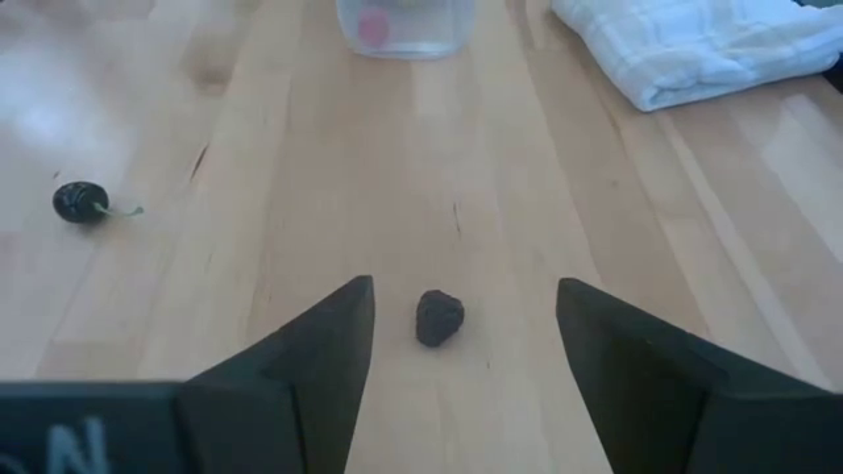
For the fingertips to be even with the dark cherry located at (81,198), the arm must advance 13.4 centimeters.
In the camera picture, the vertical way to aim at the white cloth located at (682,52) is up.
In this image, the white cloth sits on the gripper's right.
For the fingertips to be even with the white cloth, the arm must advance 23.1 centimeters.
With respect to the gripper tips, the lateral displacement of the dark cherry located at (81,198) is 20.2 centimeters left.
